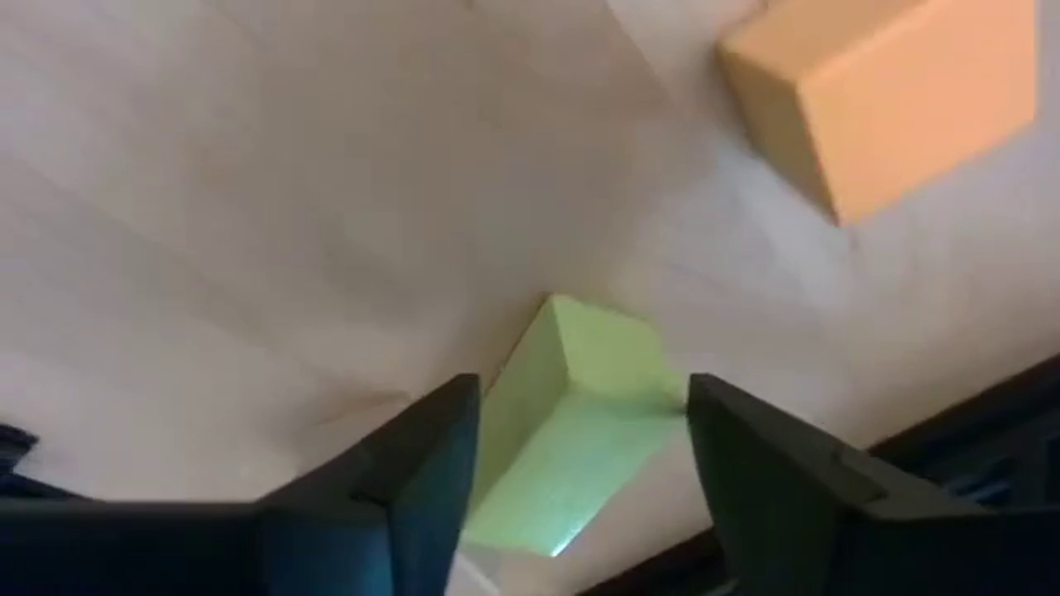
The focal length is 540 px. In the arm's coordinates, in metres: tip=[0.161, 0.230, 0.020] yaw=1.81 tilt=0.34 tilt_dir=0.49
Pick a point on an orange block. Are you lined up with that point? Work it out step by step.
Orange block: pixel (876, 91)
Where the gripper would land: (584, 392)
Gap right in the image ~ 0.038 m
Gap up in the image ~ 0.059 m
Image right, in the arm's axes = (cos(yaw), sin(yaw)) = (cos(1.81), sin(1.81)) = (-0.237, 0.972)
Image up, in the arm's axes = (-sin(yaw), cos(yaw)) = (-0.972, -0.237)
Move = gap right * image right + gap up * image up = 0.038 * (-0.237, 0.972) + 0.059 * (-0.972, -0.237) = (-0.066, 0.023) m
New position = tip + move = (0.161, 0.230) + (-0.066, 0.023) = (0.095, 0.253) m
Distance to move = sqrt((-0.066)**2 + 0.023**2) = 0.070 m
Lined up (within 0.02 m)? 0.070 >= 0.02, so no
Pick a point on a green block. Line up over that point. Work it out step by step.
Green block: pixel (570, 432)
Where the gripper would land: (584, 392)
Gap right in the image ~ -0.003 m
Gap up in the image ~ -0.007 m
Image right, in the arm's axes = (cos(yaw), sin(yaw)) = (cos(1.81), sin(1.81)) = (-0.237, 0.972)
Image up, in the arm's axes = (-sin(yaw), cos(yaw)) = (-0.972, -0.237)
Move = gap right * image right + gap up * image up = -0.003 * (-0.237, 0.972) + (-0.007) * (-0.972, -0.237) = (0.008, -0.001) m
New position = tip + move = (0.161, 0.230) + (0.008, -0.001) = (0.169, 0.229) m
Distance to move = sqrt(0.008**2 + (-0.001)**2) = 0.008 m
Lined up already (within 0.02 m)? 0.008 < 0.02, so yes
